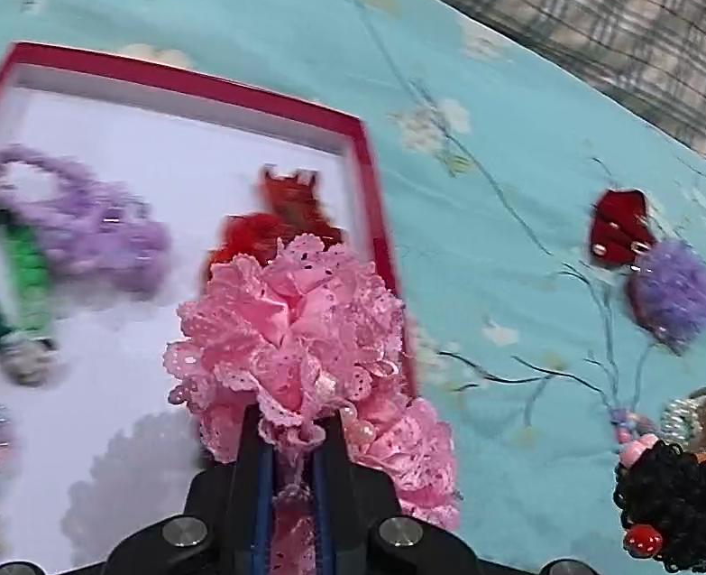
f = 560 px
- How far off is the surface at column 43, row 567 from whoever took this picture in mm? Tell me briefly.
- Close to 157 mm.
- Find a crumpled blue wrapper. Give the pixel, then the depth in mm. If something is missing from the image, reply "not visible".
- not visible
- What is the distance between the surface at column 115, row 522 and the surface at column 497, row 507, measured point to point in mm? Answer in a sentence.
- I'd say 188 mm.
